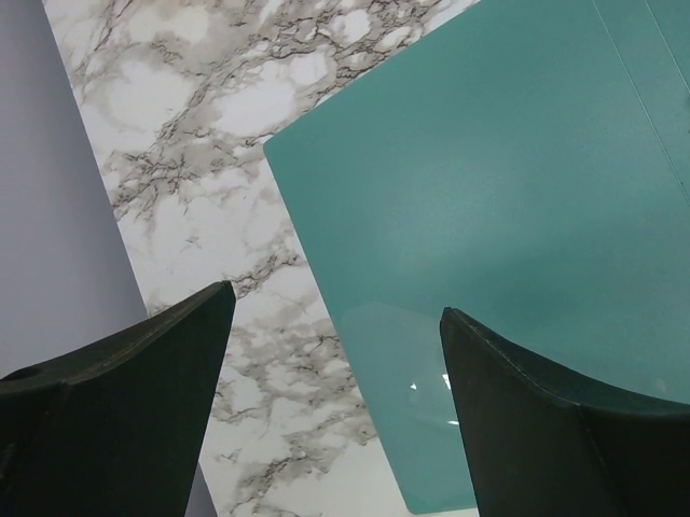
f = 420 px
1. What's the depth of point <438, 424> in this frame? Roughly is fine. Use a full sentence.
Along the camera's viewing axis, point <438, 424> is 298 mm out.
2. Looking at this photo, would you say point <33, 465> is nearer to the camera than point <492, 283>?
Yes.
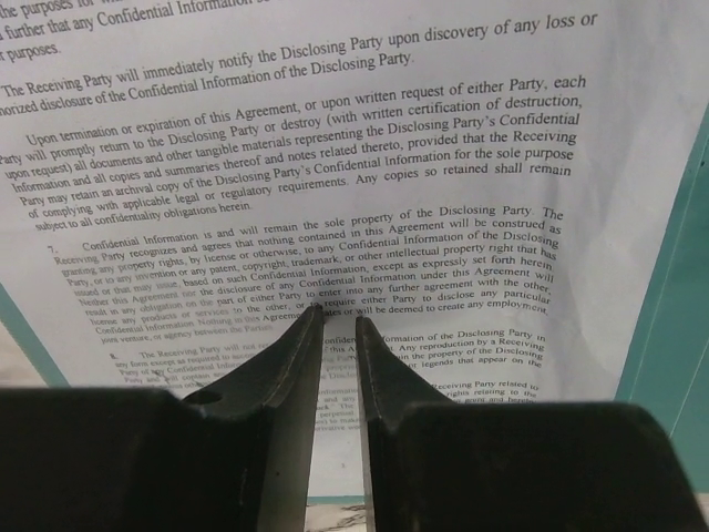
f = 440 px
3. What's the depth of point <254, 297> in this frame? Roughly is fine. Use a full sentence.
Along the camera's viewing axis, point <254, 297> is 150 mm out.
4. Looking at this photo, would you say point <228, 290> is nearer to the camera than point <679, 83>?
No.
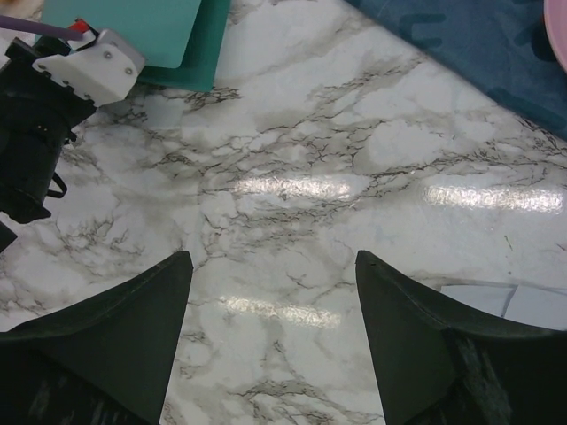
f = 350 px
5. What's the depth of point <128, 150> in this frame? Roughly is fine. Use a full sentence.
Along the camera's viewing axis, point <128, 150> is 415 mm out.
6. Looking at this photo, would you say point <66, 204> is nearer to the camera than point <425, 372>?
No.
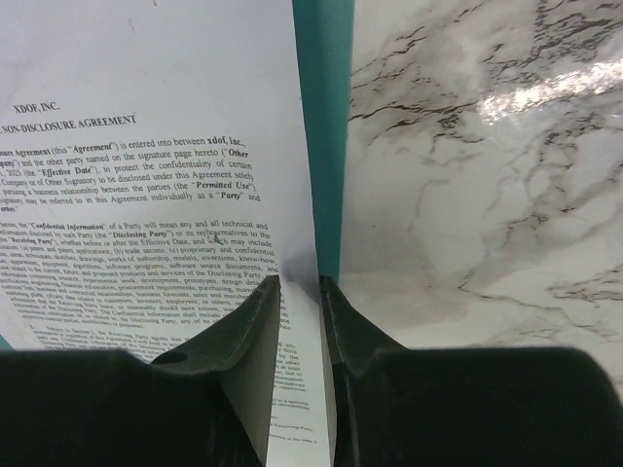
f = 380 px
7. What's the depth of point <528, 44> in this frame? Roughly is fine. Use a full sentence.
Along the camera's viewing axis, point <528, 44> is 101 mm out.
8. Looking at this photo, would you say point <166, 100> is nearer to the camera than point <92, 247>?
Yes.
